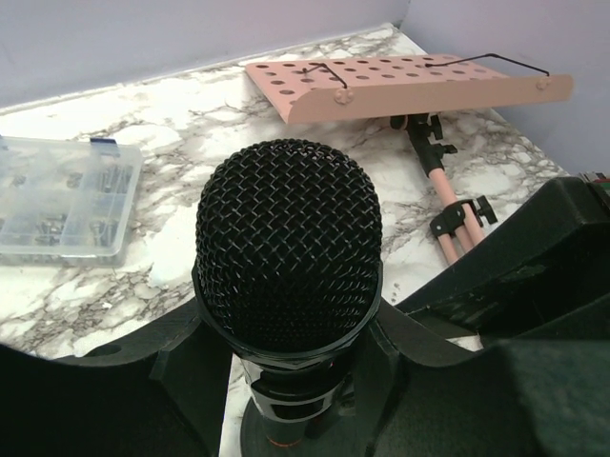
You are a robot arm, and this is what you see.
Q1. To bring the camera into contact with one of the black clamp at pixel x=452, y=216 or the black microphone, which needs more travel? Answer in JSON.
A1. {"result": "the black clamp"}

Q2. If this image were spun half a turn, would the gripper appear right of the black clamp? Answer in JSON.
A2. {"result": "yes"}

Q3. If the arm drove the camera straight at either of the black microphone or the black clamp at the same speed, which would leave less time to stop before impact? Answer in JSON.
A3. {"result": "the black microphone"}

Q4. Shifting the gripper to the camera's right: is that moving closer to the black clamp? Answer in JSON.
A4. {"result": "yes"}

